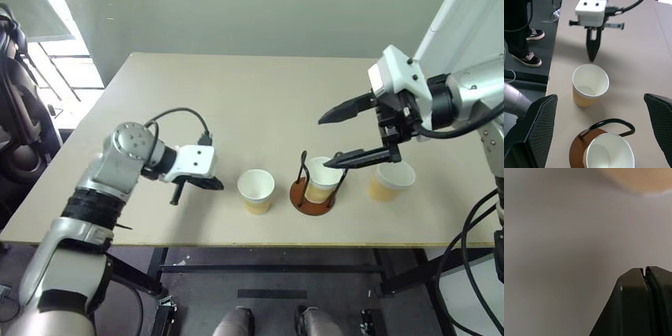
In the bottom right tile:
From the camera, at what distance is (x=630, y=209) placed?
0.165 m

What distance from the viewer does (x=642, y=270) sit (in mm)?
92

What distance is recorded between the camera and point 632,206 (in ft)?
0.541

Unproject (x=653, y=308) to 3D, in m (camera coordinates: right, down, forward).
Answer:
(0.015, 0.013, 0.074)

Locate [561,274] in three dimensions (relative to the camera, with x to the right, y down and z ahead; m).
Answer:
(-0.014, 0.012, 0.172)

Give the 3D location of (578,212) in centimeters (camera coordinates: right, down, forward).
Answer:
(-0.5, -2.1, 17.3)

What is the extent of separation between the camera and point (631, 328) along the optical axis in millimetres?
67

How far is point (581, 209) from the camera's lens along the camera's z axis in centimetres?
17.3

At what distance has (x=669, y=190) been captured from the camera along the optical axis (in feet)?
0.514

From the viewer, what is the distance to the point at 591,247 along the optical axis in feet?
0.554

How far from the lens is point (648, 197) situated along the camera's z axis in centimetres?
16.3

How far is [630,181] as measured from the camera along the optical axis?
0.143m
